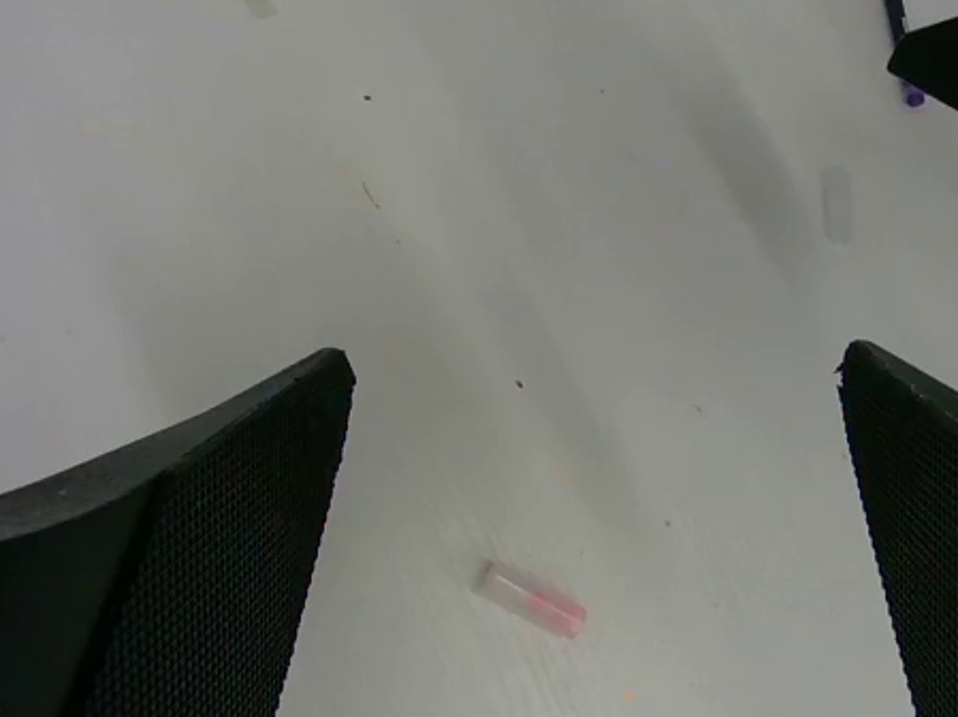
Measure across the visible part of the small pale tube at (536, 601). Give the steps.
Physical size ≈ 4.3 cm
Opposite edges: (482, 575), (583, 625)
Size in the image = √((583 - 482)² + (625 - 575)²) = 113 px
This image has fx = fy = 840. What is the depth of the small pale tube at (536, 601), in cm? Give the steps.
Depth = focal length × physical size / size in the image = 840 × 4.3 / 113 = 32.0 cm
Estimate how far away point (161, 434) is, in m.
0.104
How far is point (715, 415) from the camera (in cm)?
37.0
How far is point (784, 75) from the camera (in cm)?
46.2
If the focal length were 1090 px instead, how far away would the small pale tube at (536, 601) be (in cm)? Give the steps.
Depth = focal length × physical size / size in the image = 1090 × 4.3 / 113 = 41.5 cm
